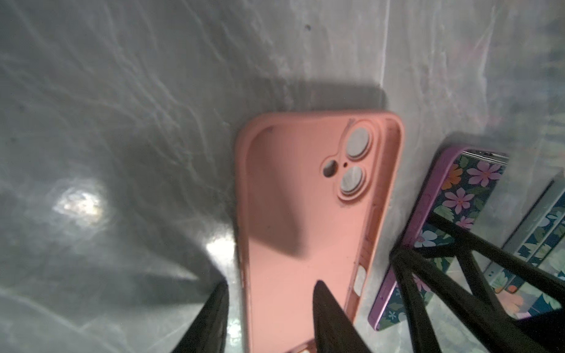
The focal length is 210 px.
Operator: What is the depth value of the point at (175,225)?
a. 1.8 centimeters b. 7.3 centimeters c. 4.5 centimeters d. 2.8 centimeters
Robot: b.
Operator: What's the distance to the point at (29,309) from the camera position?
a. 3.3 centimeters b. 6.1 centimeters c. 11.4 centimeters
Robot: b.
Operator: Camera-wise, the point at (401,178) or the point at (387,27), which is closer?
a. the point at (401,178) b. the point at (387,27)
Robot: b.
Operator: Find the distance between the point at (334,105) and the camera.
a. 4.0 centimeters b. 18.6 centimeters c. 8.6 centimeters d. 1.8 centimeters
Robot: c.
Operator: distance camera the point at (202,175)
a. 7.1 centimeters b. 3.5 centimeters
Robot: a.
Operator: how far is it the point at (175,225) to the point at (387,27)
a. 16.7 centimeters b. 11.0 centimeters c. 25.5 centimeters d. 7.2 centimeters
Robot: b.
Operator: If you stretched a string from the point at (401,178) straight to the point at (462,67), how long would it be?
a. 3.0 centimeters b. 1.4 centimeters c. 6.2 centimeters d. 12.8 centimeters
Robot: c.
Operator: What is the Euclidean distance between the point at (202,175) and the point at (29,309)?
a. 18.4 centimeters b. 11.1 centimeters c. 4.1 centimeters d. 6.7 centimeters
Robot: d.
